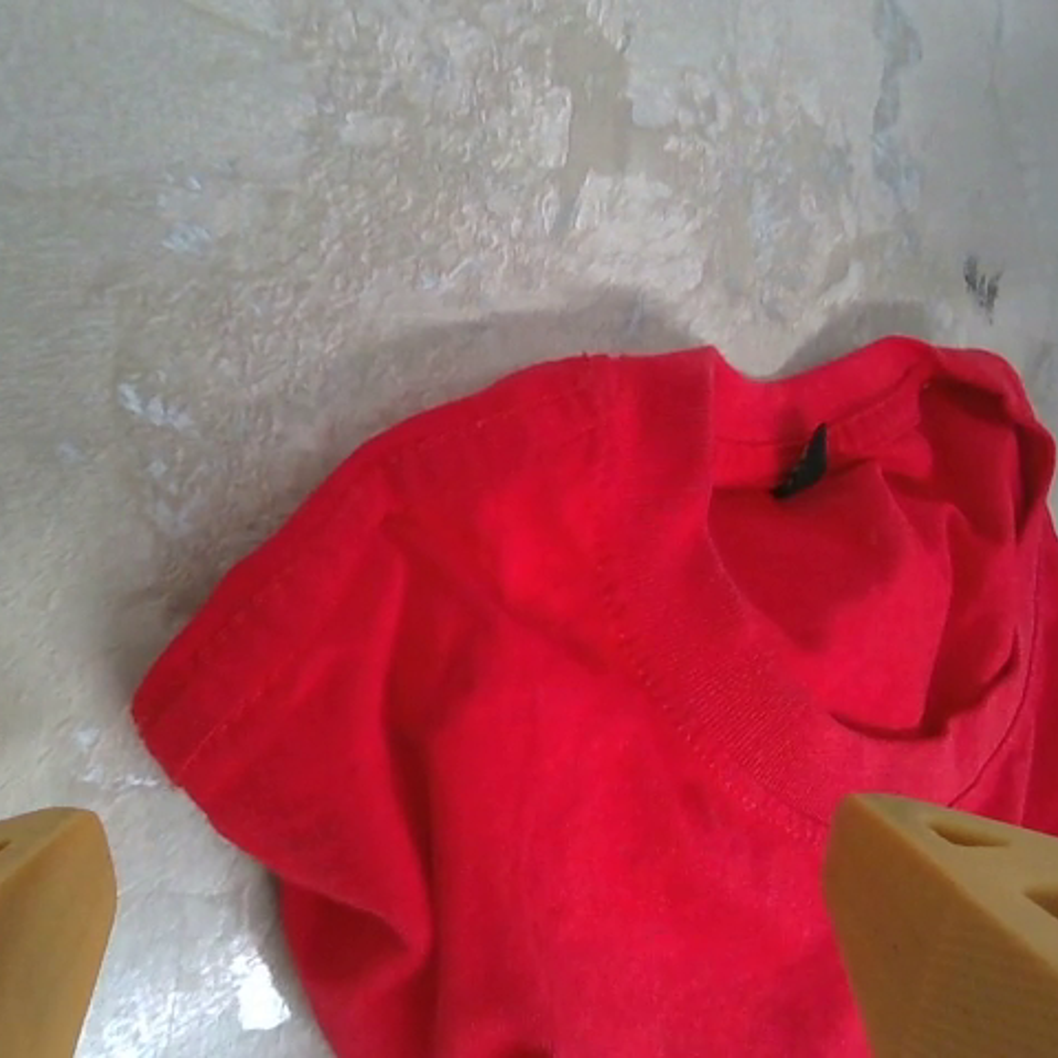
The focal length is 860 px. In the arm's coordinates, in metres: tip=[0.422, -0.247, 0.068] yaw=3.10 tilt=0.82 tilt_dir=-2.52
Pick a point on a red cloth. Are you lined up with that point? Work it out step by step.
Red cloth: pixel (536, 706)
Spot straight below the gripper: (310, 773)
Offset right in the image ≈ 0.036 m
Offset up in the image ≈ 0.005 m
Image right, in the arm's axes = (cos(yaw), sin(yaw)) = (cos(3.10), sin(3.10)) = (-0.999, 0.042)
Image up, in the arm's axes = (-sin(yaw), cos(yaw)) = (-0.042, -0.999)
Move = offset right · image right + offset up · image up = 0.036 · (-0.999, 0.042) + 0.005 · (-0.042, -0.999) = (-0.036, -0.003) m
Target = tip + move = (0.422, -0.247) + (-0.036, -0.003) = (0.386, -0.250) m
Length of the move = √((-0.036)² + (-0.003)²) = 0.036 m
Lined up (within 0.02 m)? 0.036 ≥ 0.02, so no
